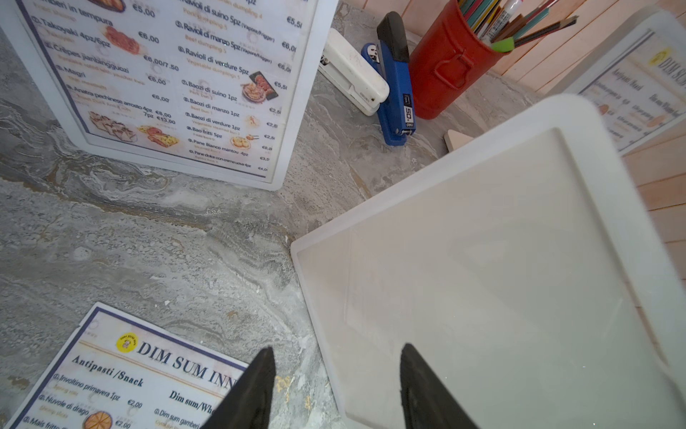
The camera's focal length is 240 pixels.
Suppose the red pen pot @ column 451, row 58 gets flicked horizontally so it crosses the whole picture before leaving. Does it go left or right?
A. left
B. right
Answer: A
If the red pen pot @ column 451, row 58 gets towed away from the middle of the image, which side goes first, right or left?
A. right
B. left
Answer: A
